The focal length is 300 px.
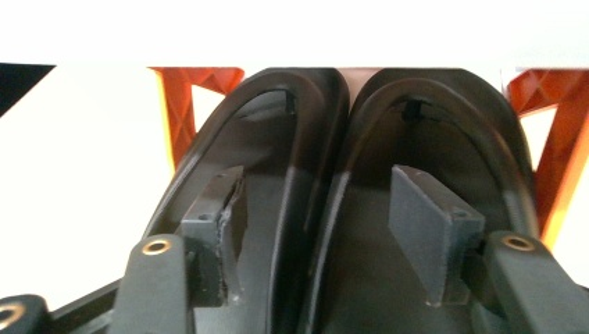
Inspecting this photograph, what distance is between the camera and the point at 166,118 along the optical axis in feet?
0.683

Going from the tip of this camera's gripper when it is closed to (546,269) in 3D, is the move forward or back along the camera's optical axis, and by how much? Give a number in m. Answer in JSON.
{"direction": "back", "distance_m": 0.054}

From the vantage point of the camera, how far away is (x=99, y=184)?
0.883ft

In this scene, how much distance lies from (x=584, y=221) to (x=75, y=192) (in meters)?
0.381

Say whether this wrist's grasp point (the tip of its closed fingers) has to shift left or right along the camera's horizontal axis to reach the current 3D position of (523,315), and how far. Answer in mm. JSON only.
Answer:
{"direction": "right", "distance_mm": 29}

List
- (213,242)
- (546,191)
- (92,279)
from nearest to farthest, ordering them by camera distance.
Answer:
(213,242), (546,191), (92,279)

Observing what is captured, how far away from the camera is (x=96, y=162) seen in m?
0.286

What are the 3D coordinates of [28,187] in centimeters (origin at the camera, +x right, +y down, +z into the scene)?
(-25.1, 1.9, 28.3)

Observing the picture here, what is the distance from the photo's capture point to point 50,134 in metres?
0.322

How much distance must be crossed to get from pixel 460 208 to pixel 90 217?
0.902 ft

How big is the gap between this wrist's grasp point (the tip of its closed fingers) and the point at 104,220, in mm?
213

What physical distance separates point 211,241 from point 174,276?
1.5cm

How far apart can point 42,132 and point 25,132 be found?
2.3cm

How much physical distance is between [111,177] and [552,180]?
0.317m

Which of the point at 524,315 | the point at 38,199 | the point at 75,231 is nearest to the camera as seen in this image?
the point at 524,315

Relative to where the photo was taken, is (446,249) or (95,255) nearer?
(446,249)

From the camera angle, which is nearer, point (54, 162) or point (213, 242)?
point (213, 242)

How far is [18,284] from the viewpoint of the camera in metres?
0.225

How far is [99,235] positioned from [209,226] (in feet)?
0.713

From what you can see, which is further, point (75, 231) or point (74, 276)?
point (75, 231)

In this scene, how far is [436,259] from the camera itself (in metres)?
0.076

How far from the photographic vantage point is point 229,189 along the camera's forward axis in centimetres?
8.7

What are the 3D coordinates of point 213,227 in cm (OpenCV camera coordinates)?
(-1.9, 1.4, 7.1)

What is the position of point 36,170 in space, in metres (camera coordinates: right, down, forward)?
(-0.253, 0.004, 0.295)

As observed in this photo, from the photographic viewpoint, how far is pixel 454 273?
73 mm

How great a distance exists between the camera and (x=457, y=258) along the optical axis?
7.2 centimetres

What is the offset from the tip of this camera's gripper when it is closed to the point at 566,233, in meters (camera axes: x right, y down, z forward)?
(0.154, 0.033, 0.067)
